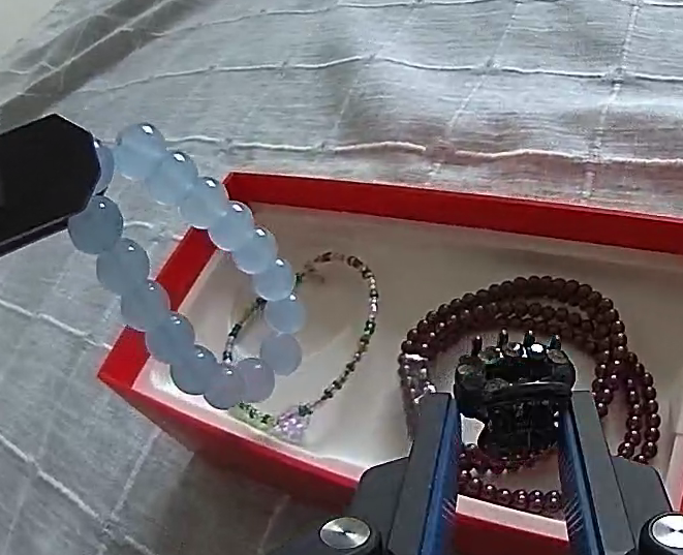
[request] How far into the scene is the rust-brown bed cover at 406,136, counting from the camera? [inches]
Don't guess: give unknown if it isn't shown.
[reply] unknown
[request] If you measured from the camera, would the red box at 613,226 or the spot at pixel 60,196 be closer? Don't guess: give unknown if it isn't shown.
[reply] The spot at pixel 60,196
